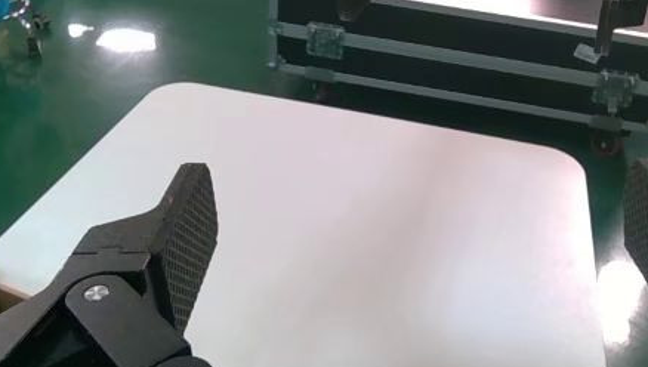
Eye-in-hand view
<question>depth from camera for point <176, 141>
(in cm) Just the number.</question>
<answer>77.4</answer>
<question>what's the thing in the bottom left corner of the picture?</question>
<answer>a black gripper finger</answer>
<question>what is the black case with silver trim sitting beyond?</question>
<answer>it's just past the far edge of the white tabletop.</answer>
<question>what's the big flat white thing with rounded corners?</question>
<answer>it's a white tabletop.</answer>
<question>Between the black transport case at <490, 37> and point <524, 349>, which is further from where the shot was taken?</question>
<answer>black transport case at <490, 37></answer>
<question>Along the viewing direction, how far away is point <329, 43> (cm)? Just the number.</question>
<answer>184.0</answer>
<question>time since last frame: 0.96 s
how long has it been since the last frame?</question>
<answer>0.96 s</answer>
